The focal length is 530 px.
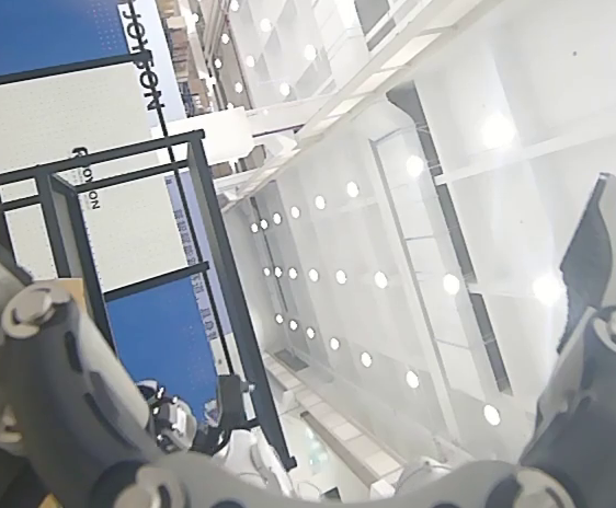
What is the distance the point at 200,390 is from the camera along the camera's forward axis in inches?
132.03

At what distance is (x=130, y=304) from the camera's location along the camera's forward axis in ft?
10.611

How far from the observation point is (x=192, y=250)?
338.3 centimetres

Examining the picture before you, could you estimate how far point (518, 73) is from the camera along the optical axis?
414.9 centimetres

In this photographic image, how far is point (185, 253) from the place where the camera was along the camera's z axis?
10.910ft

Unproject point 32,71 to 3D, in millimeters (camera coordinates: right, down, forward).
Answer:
(-1686, -1099, 3120)

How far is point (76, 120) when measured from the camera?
3.224 meters

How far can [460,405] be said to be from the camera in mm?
5550

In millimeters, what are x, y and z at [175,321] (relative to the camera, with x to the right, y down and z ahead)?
(-785, 392, 3300)

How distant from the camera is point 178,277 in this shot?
3.292 metres

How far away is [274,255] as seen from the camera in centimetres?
664.3
